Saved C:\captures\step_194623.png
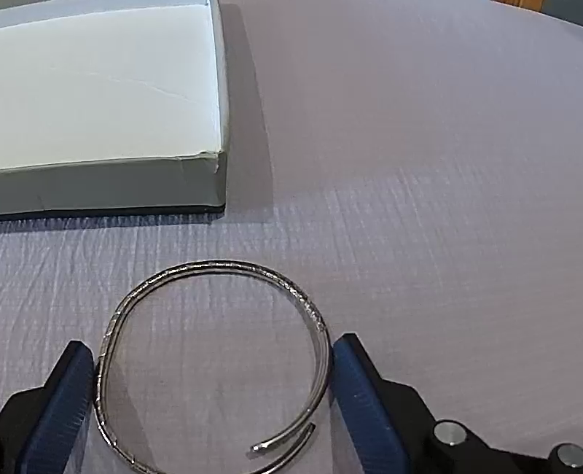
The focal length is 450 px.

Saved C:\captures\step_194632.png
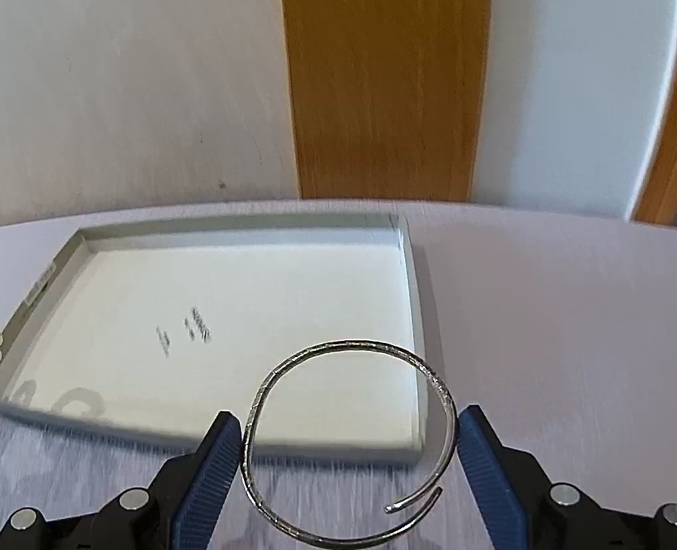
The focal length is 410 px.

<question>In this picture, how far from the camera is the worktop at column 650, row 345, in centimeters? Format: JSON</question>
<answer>{"result_cm": 22.9}</answer>
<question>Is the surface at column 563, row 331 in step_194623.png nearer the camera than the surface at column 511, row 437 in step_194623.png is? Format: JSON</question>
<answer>{"result": false}</answer>
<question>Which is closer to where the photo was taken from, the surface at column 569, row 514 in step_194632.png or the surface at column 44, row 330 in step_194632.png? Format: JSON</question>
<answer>{"result": "surface at column 569, row 514 in step_194632.png"}</answer>
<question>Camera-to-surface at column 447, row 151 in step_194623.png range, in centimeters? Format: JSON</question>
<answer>{"result_cm": 19.6}</answer>
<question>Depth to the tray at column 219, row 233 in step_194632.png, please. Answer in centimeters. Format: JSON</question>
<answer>{"result_cm": 32.8}</answer>
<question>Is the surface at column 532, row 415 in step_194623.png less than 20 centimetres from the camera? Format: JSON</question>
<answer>{"result": true}</answer>
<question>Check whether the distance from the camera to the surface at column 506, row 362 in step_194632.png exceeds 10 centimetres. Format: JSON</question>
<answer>{"result": true}</answer>
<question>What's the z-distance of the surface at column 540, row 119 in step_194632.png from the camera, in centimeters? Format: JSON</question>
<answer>{"result_cm": 32.2}</answer>
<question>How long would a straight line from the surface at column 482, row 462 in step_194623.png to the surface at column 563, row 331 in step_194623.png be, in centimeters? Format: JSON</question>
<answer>{"result_cm": 10.3}</answer>
